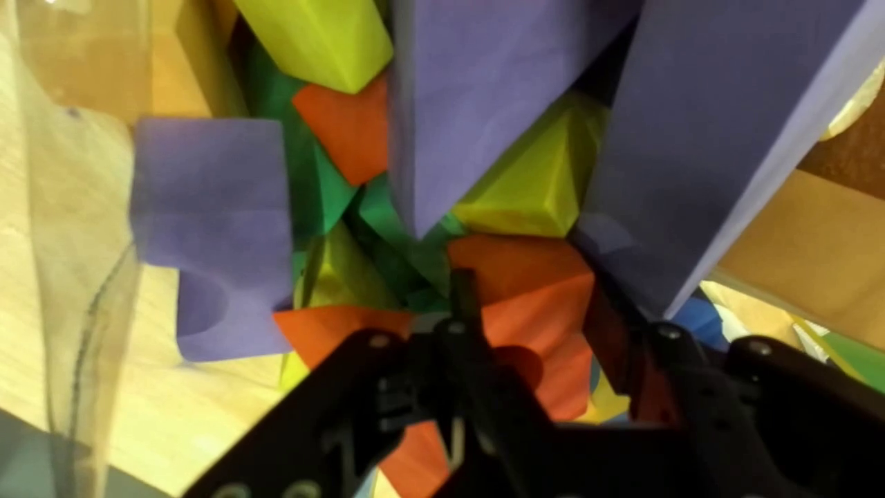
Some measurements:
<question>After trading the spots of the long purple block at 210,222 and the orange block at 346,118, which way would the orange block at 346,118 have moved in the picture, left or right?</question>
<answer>Left.</answer>
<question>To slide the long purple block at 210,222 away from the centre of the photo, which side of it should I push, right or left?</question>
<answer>Right.</answer>
